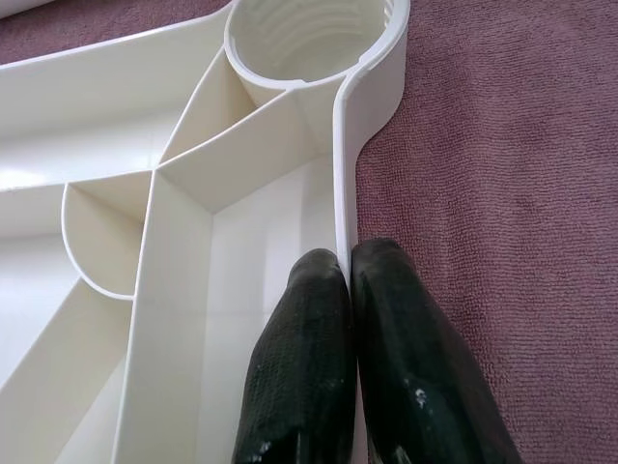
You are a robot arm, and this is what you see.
Looking through the camera, the surface at 474,319 is about 11.9 cm away.
The camera is separated from the surface at 575,17 by 15.0 cm.
The scene depth at the surface at 14,138 is 21.9 cm.
The estimated depth of the surface at 285,162 from the camera is 14.6 cm.
Relative to the camera, the surface at 249,130 sits at a depth of 13.1 cm.
The camera sees the surface at 54,28 at a depth of 25.9 cm.
